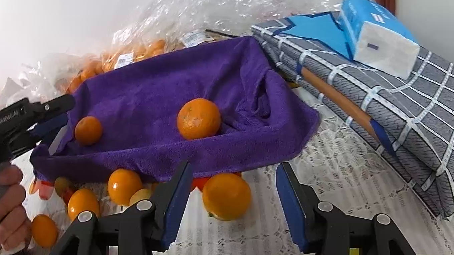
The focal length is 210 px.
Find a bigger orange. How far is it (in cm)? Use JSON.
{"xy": [199, 118], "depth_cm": 17.7}
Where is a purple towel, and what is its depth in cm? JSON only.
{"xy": [138, 100], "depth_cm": 27.8}
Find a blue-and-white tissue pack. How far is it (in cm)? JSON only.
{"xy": [379, 41], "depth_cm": 18.2}
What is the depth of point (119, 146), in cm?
20.9
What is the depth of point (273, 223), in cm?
12.7
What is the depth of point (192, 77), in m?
0.288
